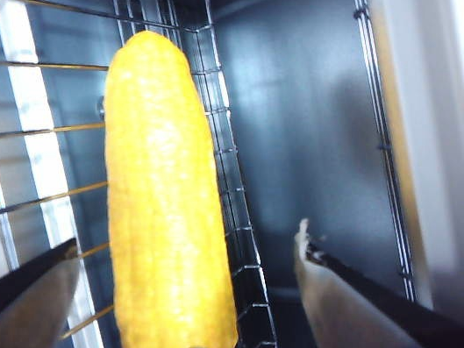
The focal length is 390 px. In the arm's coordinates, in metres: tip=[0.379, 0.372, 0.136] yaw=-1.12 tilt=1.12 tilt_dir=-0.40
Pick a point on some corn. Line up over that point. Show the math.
Corn: pixel (166, 227)
Where the gripper would land: (189, 248)
Gap right in the picture ≈ -0.018 m
Gap up in the picture ≈ 0.005 m
Picture right, in the arm's axes = (cos(yaw), sin(yaw)) = (cos(-1.12), sin(-1.12)) = (0.436, -0.900)
Picture up, in the arm's axes = (-sin(yaw), cos(yaw)) = (0.900, 0.436)
Move = gap right × picture right + gap up × picture up = -0.018 × (0.436, -0.900) + 0.005 × (0.900, 0.436) = (-0.003, 0.018) m
Target = tip + move = (0.379, 0.372) + (-0.003, 0.018) = (0.376, 0.390) m
Distance to move = √((-0.003)² + 0.018²) = 0.018 m
Lined up to begin with (within 0.02 m)? 0.018 < 0.02, so yes
